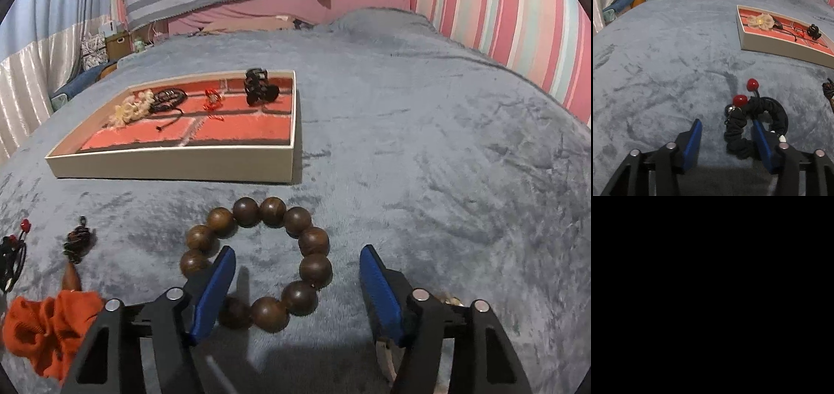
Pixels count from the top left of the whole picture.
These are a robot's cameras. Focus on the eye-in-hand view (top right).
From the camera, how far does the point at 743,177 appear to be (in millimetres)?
102

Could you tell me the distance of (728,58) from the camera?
0.653ft

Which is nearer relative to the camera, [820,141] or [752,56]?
[820,141]

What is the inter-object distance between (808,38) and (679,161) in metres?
0.457

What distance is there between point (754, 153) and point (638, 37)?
1.064 feet

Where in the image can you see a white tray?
[795,53]

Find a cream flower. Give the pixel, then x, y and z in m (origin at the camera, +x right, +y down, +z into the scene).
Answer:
(761, 20), at (0.121, -0.200, 0.274)

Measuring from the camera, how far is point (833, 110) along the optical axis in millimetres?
138

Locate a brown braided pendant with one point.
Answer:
[830,96]

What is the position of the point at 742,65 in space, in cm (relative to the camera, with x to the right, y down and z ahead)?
(4.4, -4.9, 18.9)

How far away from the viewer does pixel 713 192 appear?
0.305ft

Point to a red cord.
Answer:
(797, 30)

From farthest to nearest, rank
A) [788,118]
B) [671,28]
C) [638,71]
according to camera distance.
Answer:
1. [671,28]
2. [638,71]
3. [788,118]

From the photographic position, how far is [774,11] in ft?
1.446

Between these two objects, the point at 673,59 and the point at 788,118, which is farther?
the point at 673,59

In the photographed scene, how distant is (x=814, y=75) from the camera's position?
0.184 m

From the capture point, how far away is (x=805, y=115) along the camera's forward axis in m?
0.136

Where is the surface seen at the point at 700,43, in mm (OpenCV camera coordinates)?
(-26, -100, 224)

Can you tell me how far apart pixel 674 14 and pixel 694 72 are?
0.298 metres

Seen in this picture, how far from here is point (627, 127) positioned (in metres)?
0.123

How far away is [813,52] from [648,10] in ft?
1.953
